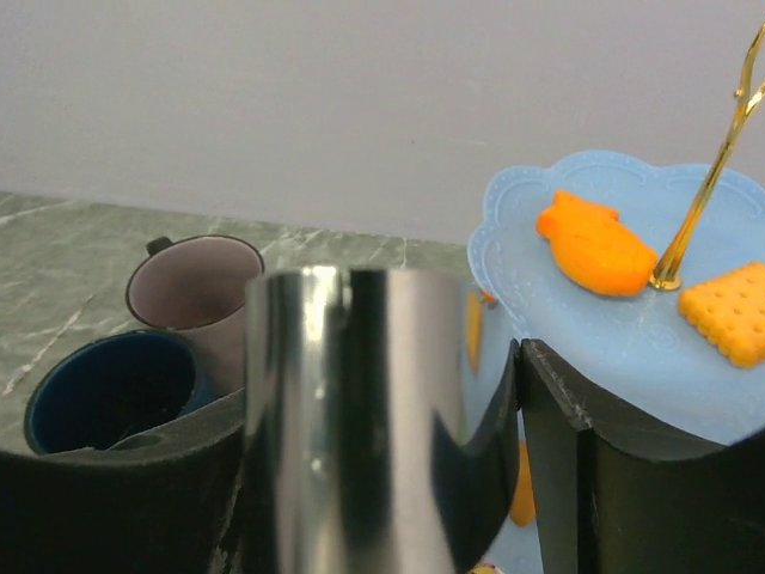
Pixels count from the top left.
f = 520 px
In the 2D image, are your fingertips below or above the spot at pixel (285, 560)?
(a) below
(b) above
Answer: (b) above
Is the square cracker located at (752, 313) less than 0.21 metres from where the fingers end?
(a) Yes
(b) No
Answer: (a) Yes
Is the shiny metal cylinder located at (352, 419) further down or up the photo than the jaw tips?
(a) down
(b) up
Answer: (a) down
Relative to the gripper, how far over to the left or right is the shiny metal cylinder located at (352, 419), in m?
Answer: left by 0.009 metres
